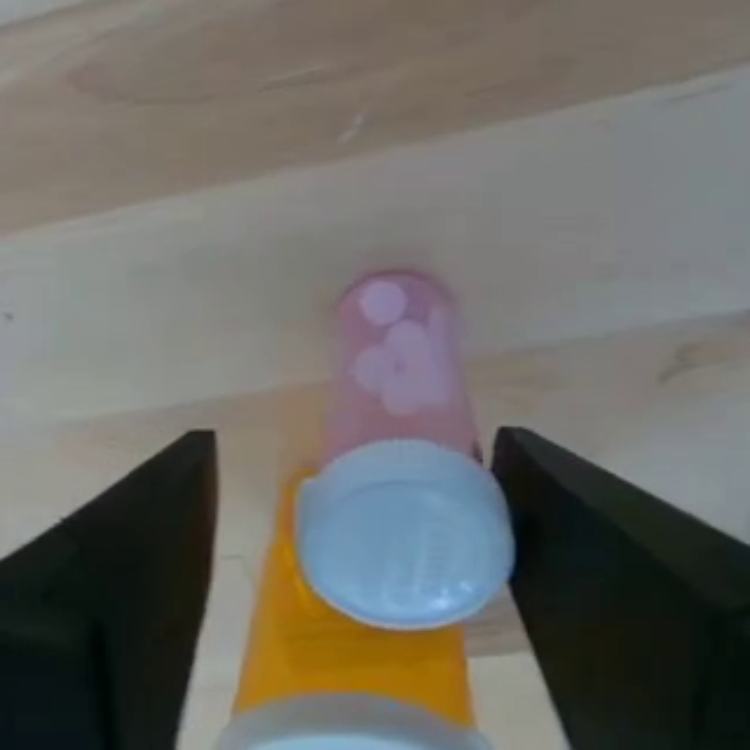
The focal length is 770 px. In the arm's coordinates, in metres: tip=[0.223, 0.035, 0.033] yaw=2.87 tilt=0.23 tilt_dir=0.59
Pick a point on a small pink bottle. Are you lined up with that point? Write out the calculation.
Small pink bottle: at (399, 371)
Going straight down, the gripper lands at: (355, 460)
Error right in the picture ≈ 0.005 m
Error up in the picture ≈ 0.007 m
Picture right, in the arm's axes = (cos(yaw), sin(yaw)) = (cos(2.87), sin(2.87)) = (-0.963, 0.268)
Picture up, in the arm's axes = (-sin(yaw), cos(yaw)) = (-0.268, -0.963)
Move = error right · picture right + error up · picture up = 0.005 · (-0.963, 0.268) + 0.007 · (-0.268, -0.963) = (-0.007, -0.005) m
New position = tip + move = (0.223, 0.035) + (-0.007, -0.005) = (0.216, 0.030) m
Distance to move = √((-0.007)² + (-0.005)²) = 0.009 m
Lined up (within 0.02 m)? 0.009 < 0.02, so yes
